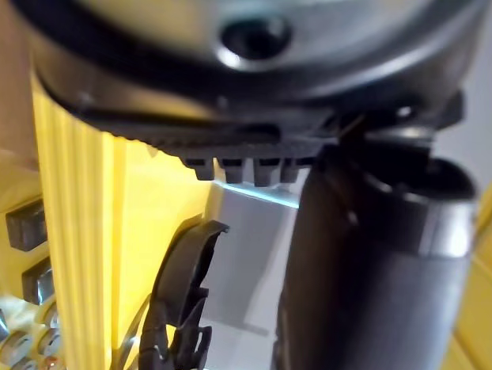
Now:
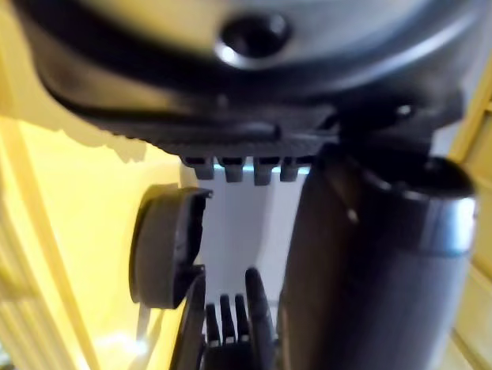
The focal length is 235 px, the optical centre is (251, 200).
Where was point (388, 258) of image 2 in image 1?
on the gripper
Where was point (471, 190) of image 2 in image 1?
on the gripper
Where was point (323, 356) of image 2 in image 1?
on the gripper
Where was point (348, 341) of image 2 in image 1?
on the gripper
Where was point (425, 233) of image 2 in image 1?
on the gripper
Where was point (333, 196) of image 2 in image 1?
on the gripper
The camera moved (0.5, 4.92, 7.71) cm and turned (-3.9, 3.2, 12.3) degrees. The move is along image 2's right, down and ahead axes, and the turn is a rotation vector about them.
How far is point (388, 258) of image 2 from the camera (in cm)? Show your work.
Match in image 1: it moves with the camera, so can't triangulate
Estimated depth ≈ 4.2 cm
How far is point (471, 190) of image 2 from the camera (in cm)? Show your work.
Match in image 1: it moves with the camera, so can't triangulate
Estimated depth ≈ 4.2 cm
